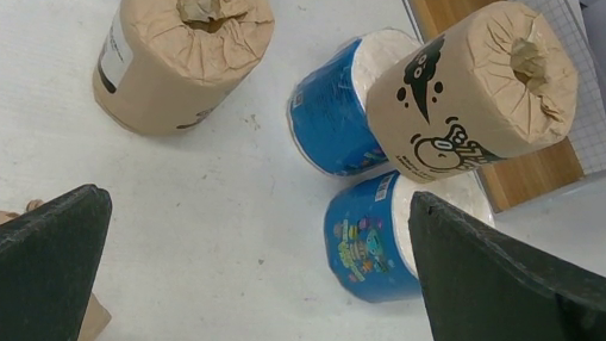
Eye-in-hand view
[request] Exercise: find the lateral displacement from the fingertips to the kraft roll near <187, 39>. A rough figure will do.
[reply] Around 5cm left.
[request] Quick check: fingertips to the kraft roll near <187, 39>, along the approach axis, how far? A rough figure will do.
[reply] It's 18cm.
